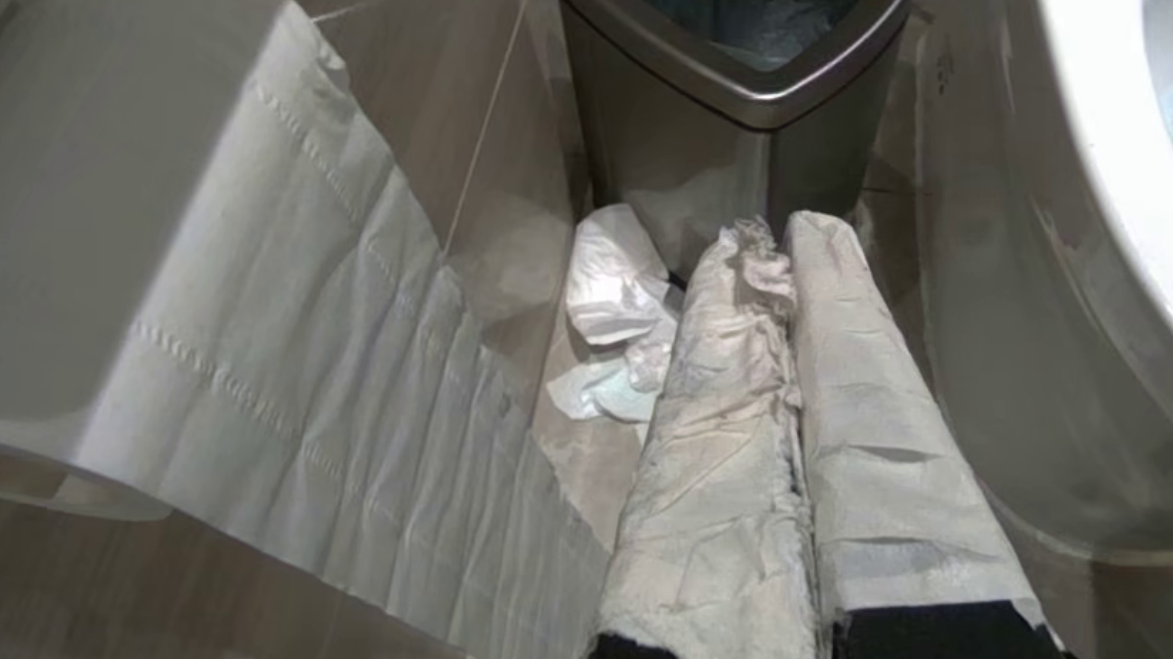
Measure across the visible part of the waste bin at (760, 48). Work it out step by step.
Physical size ≈ 24.4 cm
Edge pixels: (573, 83), (902, 22)
Apparent size = sqrt((902 - 573)^2 + (83 - 22)^2) = 335 px
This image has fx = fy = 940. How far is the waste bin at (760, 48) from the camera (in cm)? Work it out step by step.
Depth = focal length * physical size / apparent size = 940 * 24.4 / 335 = 68.5 cm
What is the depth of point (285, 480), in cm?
20.1
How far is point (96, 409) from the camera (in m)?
0.147
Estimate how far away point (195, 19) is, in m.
0.175
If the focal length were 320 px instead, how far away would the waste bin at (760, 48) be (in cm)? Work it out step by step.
Depth = focal length * physical size / apparent size = 320 * 24.4 / 335 = 23.3 cm
